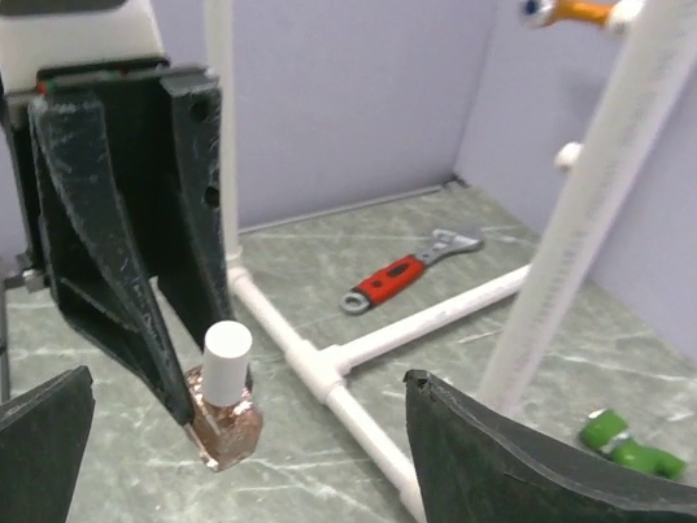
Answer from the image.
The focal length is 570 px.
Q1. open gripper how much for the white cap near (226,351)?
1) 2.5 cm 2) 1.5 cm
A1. 2

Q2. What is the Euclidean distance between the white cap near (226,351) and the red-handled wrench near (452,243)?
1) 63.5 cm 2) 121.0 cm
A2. 1

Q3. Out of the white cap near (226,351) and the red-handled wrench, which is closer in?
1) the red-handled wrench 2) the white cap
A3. 2

